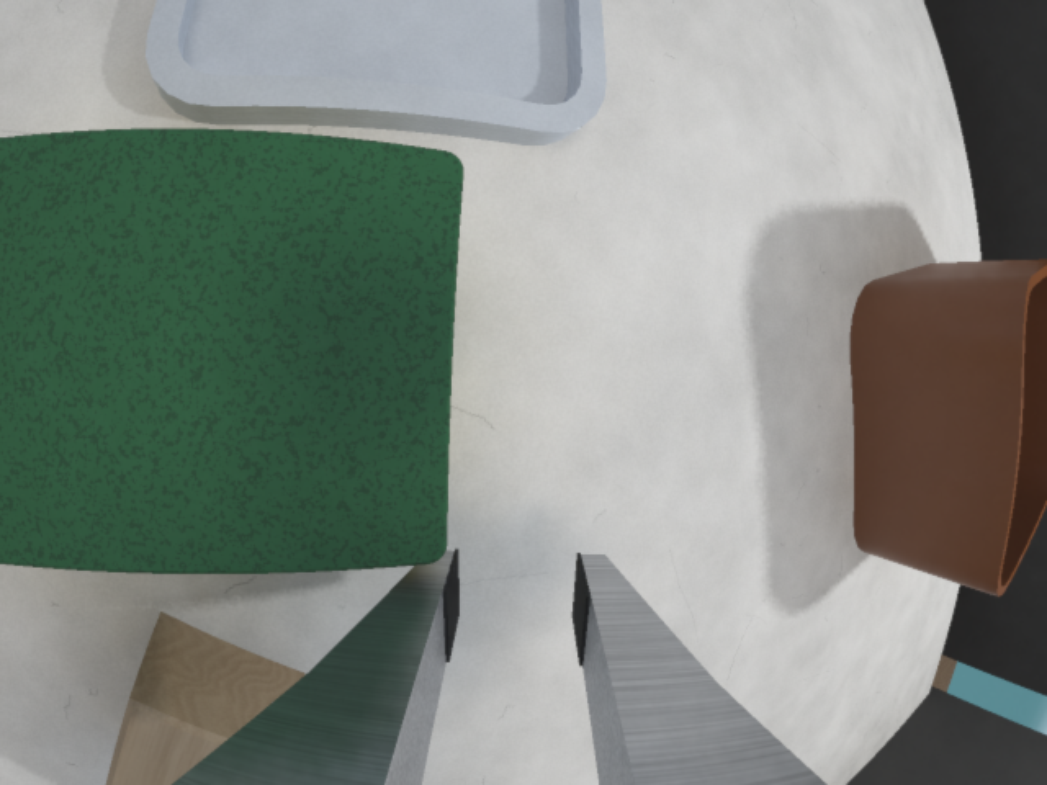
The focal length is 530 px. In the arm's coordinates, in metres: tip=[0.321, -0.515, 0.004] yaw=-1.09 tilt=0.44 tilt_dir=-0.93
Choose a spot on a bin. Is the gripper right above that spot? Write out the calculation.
Bin: at (951, 417)
Where the gripper would land: (467, 534)
Error right in the image ≈ 0.179 m
Error up in the image ≈ 0.030 m
Image right, in the arm's axes = (cos(yaw), sin(yaw)) = (cos(-1.09), sin(-1.09)) = (0.462, -0.887)
Image up, in the arm's axes = (-sin(yaw), cos(yaw)) = (0.887, 0.462)
Move = error right × image right + error up × image up = 0.179 × (0.462, -0.887) + 0.030 × (0.887, 0.462) = (0.109, -0.145) m
Goal = tip + move = (0.321, -0.515) + (0.109, -0.145) = (0.430, -0.660) m
Distance to move = √(0.109² + (-0.145)²) = 0.181 m
Lined up (within 0.02 m)? 0.181 ≥ 0.02, so no
